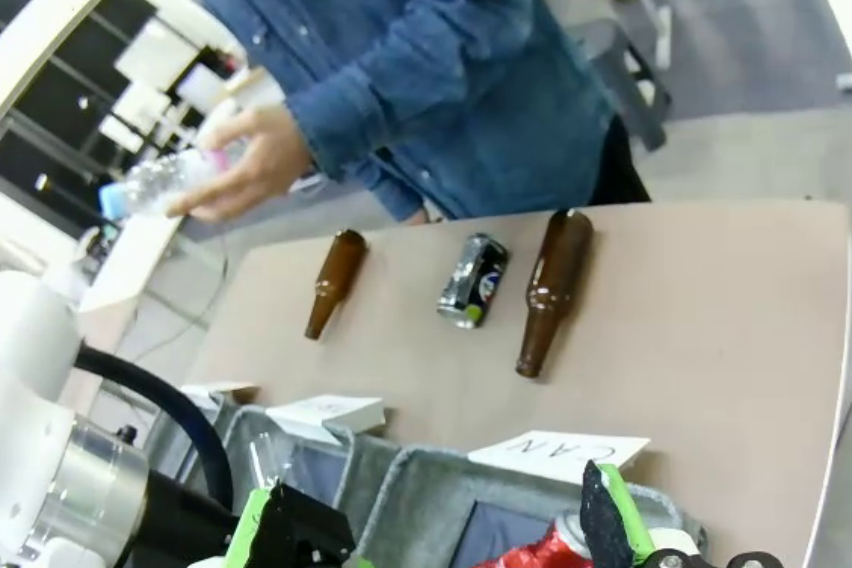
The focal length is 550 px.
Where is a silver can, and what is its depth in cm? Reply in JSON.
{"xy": [470, 280], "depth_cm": 66.1}
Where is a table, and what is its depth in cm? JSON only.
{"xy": [713, 334], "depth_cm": 46.9}
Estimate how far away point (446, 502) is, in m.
0.557
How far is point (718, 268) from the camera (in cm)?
49.1
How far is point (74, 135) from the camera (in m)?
4.756
